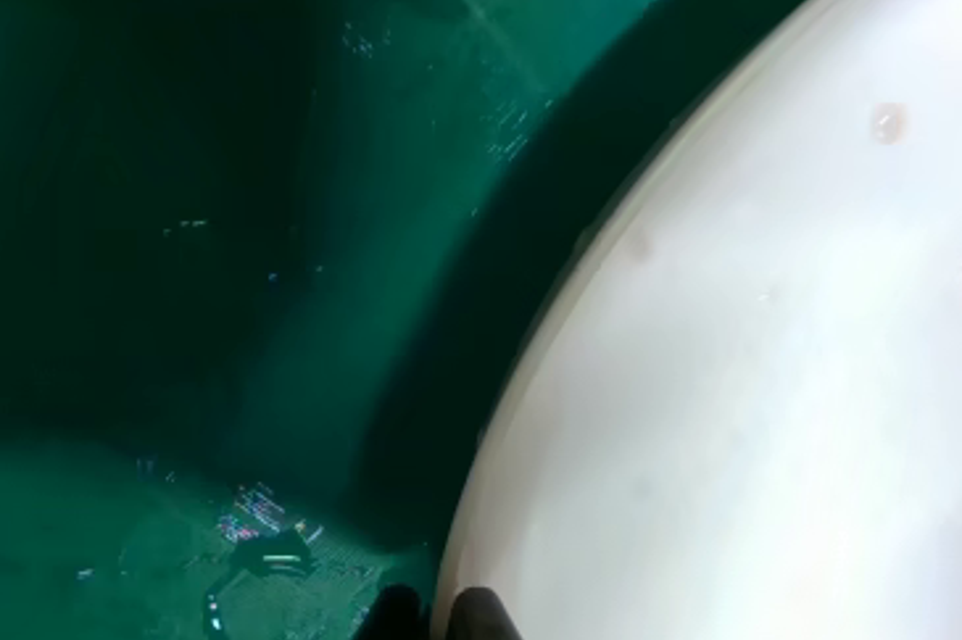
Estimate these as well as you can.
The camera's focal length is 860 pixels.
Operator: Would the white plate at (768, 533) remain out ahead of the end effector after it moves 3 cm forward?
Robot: No
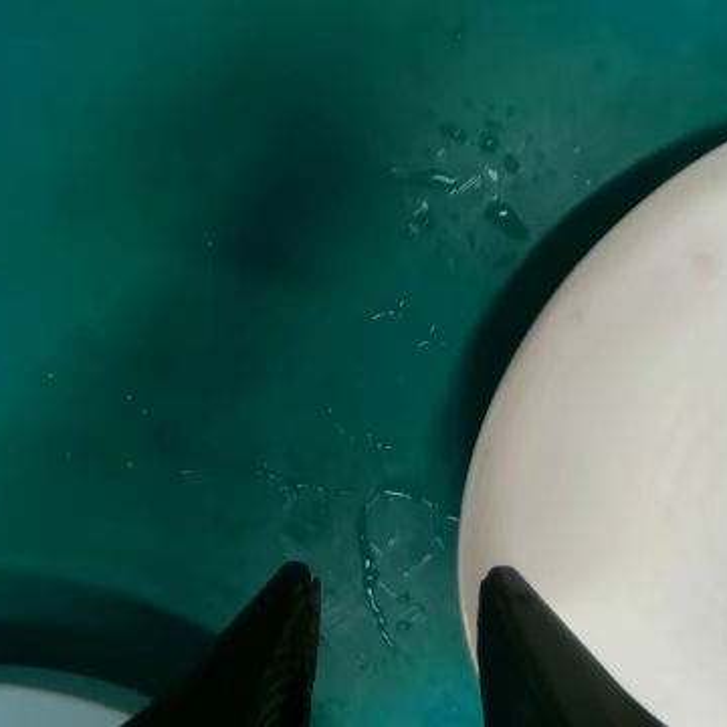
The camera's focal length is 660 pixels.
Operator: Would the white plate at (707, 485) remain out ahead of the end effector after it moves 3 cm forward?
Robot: Yes
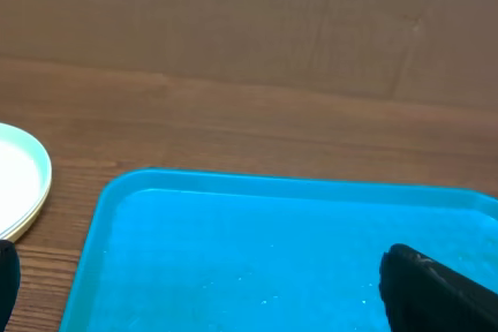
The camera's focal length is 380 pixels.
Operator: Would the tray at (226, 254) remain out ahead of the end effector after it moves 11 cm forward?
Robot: Yes
